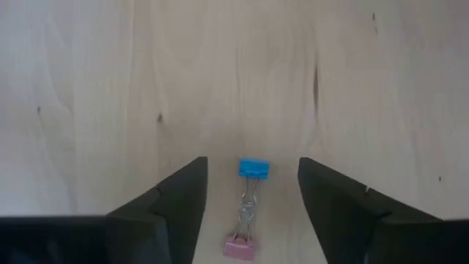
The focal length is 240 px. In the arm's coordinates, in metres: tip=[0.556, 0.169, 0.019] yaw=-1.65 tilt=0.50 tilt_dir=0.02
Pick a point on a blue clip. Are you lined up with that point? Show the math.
Blue clip: at (253, 169)
Spot straight below the gripper: (256, 172)
Offset right in the image ~ -0.001 m
Offset up in the image ~ 0.002 m
Image right, in the arm's axes = (cos(yaw), sin(yaw)) = (cos(-1.65), sin(-1.65)) = (-0.079, -0.997)
Image up, in the arm's axes = (-sin(yaw), cos(yaw)) = (0.997, -0.079)
Move = offset right * image right + offset up * image up = -0.001 * (-0.079, -0.997) + 0.002 * (0.997, -0.079) = (0.002, 0.001) m
New position = tip + move = (0.556, 0.169) + (0.002, 0.001) = (0.558, 0.170) m
Length of the move = sqrt(0.002**2 + 0.001**2) = 0.002 m
Lined up (within 0.02 m)? 0.002 < 0.02, so yes
